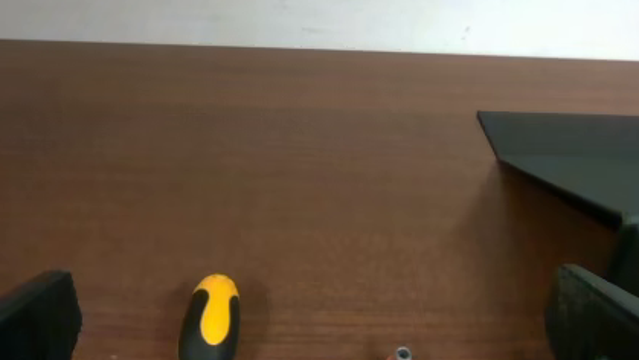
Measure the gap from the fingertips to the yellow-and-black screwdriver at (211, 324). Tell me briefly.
Roughly 17.6 cm.
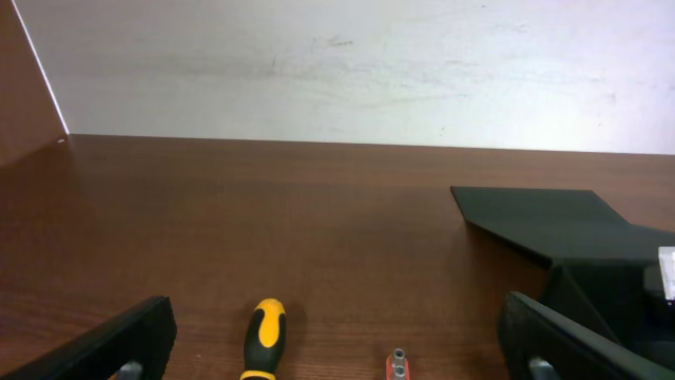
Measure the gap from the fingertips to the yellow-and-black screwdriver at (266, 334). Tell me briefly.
Roughly 17.5 cm.
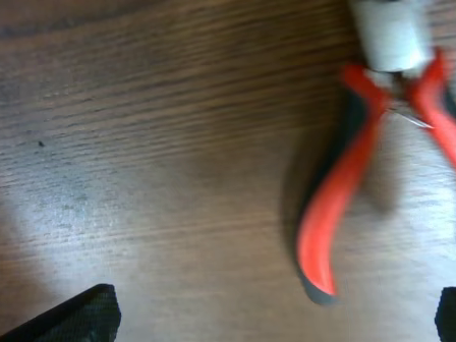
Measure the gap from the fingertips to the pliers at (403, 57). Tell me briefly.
Roughly 7.2 cm.
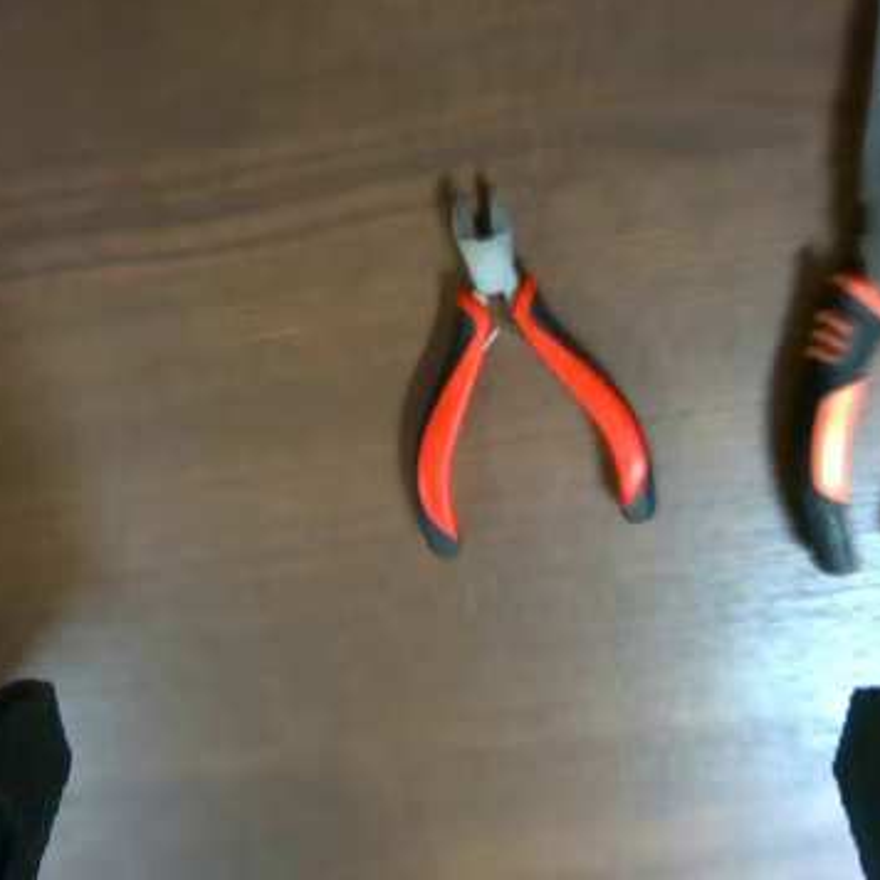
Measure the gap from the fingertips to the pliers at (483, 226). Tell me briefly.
Roughly 16.6 cm.
